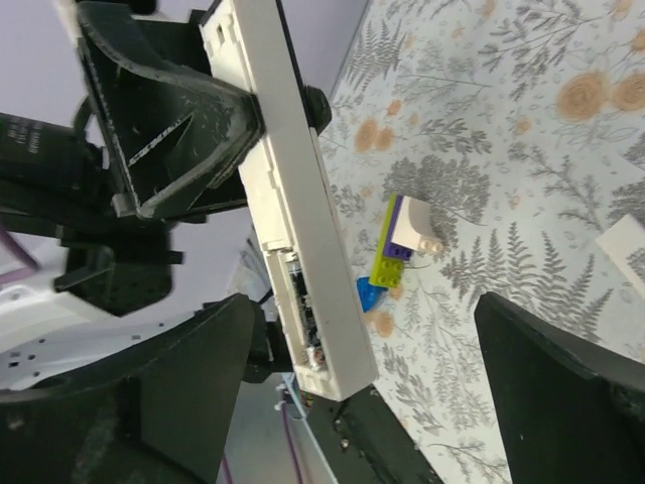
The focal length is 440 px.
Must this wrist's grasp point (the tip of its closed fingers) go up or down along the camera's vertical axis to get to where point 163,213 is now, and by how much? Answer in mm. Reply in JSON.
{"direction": "up", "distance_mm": 33}

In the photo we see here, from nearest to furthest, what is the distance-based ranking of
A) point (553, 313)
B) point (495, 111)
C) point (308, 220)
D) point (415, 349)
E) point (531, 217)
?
1. point (308, 220)
2. point (553, 313)
3. point (531, 217)
4. point (495, 111)
5. point (415, 349)

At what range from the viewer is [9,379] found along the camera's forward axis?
417mm

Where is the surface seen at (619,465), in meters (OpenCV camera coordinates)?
(0.045, 0.034, 0.061)

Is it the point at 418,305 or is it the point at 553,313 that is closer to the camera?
the point at 553,313

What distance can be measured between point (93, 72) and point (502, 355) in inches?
8.27

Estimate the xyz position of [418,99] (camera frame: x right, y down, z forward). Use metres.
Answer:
(0.109, -0.161, 0.486)

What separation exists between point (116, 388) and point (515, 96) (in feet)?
1.297

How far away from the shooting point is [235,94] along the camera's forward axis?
0.489ft

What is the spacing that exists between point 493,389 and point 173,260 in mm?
270

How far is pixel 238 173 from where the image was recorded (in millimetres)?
220

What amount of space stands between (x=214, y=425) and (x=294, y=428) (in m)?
0.507

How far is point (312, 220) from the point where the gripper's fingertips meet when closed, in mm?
35

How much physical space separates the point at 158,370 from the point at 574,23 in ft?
1.312

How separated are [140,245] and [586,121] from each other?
0.344 meters

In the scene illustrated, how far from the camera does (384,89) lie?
545mm

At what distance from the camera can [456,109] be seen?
434mm

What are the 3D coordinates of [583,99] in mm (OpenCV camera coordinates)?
(203, -111, 320)

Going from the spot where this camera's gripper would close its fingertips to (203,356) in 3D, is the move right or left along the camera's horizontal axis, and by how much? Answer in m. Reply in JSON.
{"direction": "left", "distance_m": 0.043}

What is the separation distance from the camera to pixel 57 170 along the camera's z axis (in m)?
0.264

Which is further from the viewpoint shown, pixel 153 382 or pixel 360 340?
pixel 360 340

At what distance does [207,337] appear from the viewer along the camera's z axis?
0.363 feet

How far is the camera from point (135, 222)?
308 mm

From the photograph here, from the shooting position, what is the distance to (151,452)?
0.273ft

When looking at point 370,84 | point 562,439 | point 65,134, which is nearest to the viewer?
point 562,439

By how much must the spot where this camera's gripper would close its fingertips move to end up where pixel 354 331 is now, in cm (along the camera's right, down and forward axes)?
(-0.2, 1.4, 1.7)

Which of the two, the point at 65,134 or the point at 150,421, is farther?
the point at 65,134
